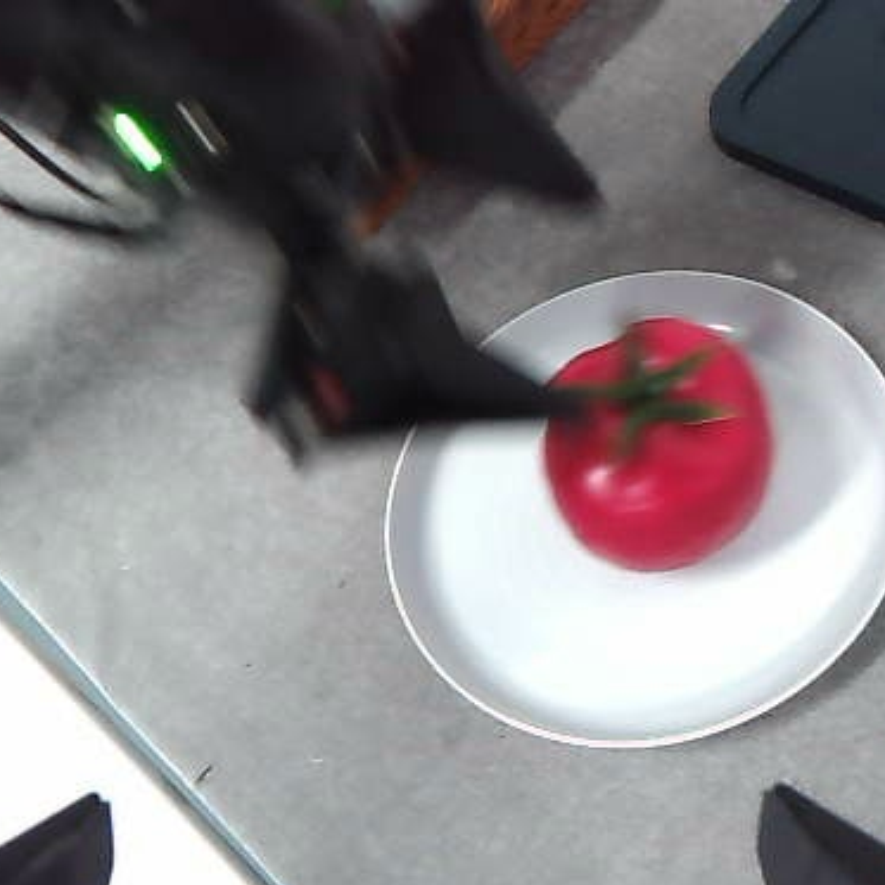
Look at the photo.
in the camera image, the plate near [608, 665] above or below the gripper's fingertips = Above
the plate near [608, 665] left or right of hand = Right
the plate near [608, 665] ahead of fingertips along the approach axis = 23.2 cm
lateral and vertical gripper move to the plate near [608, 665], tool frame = 6.0 cm to the right, then 9.6 cm down
